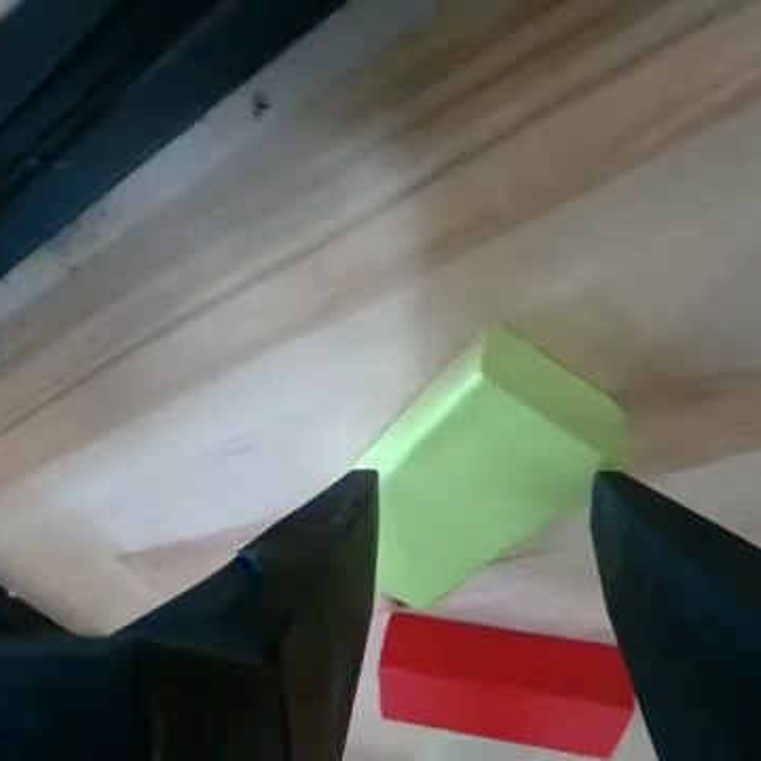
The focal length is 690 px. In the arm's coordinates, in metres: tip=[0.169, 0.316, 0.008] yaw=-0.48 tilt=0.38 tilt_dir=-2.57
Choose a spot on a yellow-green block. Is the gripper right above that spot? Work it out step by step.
Yellow-green block: at (483, 476)
Going straight down, the gripper lands at: (503, 480)
Error right in the image ~ -0.004 m
Error up in the image ~ 0.000 m
Image right, in the arm's axes = (cos(yaw), sin(yaw)) = (cos(-0.48), sin(-0.48)) = (0.887, -0.462)
Image up, in the arm's axes = (-sin(yaw), cos(yaw)) = (0.462, 0.887)
Move = error right * image right + error up * image up = -0.004 * (0.887, -0.462) + 0.000 * (0.462, 0.887) = (-0.004, 0.002) m
Target = tip + move = (0.169, 0.316) + (-0.004, 0.002) = (0.165, 0.318) m
Length of the move = sqrt((-0.004)**2 + 0.002**2) = 0.004 m
Lined up (within 0.02 m)? 0.004 < 0.02, so yes
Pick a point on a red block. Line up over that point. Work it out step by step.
Red block: at (508, 677)
Going straight down, the gripper lands at: (503, 480)
Error right in the image ~ 0.004 m
Error up in the image ~ -0.072 m
Image right, in the arm's axes = (cos(yaw), sin(yaw)) = (cos(-0.48), sin(-0.48)) = (0.887, -0.462)
Image up, in the arm's axes = (-sin(yaw), cos(yaw)) = (0.462, 0.887)
Move = error right * image right + error up * image up = 0.004 * (0.887, -0.462) + (-0.072) * (0.462, 0.887) = (-0.030, -0.066) m
Target = tip + move = (0.169, 0.316) + (-0.030, -0.066) = (0.139, 0.250) m
Length of the move = sqrt((-0.030)**2 + (-0.066)**2) = 0.072 m
Lined up to begin with (within 0.02 m)? 0.072 >= 0.02, so no
